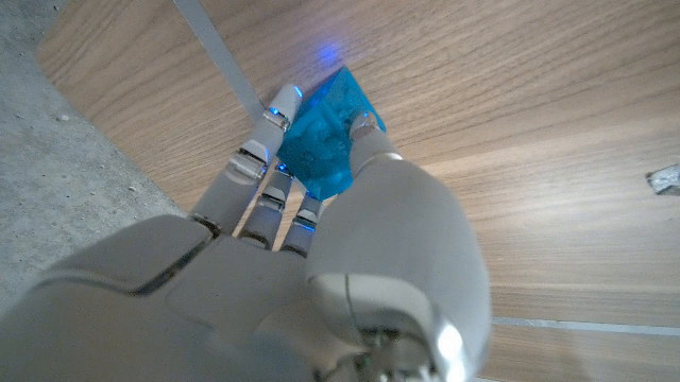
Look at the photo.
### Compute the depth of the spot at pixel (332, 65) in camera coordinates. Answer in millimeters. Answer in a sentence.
In camera coordinates, the spot at pixel (332, 65) has a depth of 164 millimeters.

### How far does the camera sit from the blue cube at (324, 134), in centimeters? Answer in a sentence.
In this image, the depth of the blue cube at (324, 134) is roughly 13.7 centimeters.

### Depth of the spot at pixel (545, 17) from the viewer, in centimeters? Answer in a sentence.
The z-distance from the camera to the spot at pixel (545, 17) is 12.2 centimeters.

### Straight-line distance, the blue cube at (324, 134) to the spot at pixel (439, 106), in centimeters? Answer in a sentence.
The direct distance between the blue cube at (324, 134) and the spot at pixel (439, 106) works out to 8.6 centimeters.

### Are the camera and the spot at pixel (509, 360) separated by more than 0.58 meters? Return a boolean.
false

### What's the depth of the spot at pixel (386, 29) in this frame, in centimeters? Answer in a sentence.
The z-distance from the camera to the spot at pixel (386, 29) is 14.3 centimeters.

